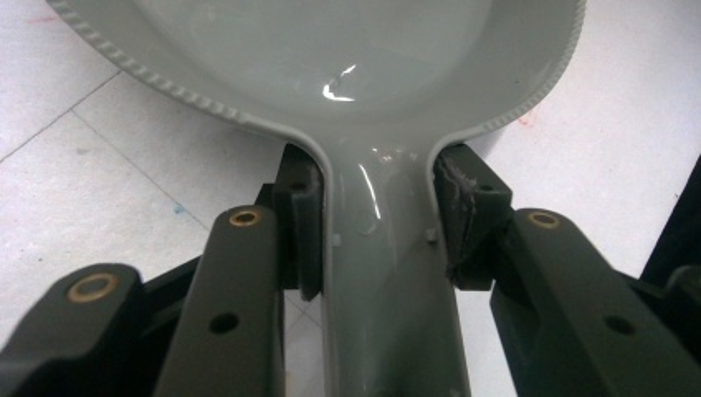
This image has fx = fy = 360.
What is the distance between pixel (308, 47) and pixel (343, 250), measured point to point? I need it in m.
Roughly 0.070 m.

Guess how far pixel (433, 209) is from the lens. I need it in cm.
Approximately 9.2 cm.

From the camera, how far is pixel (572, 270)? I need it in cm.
The depth is 6.3 cm.

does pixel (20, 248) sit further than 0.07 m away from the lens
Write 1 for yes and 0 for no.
1

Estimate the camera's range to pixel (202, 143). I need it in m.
The depth is 0.114 m.

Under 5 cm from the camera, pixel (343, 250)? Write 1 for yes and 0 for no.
0

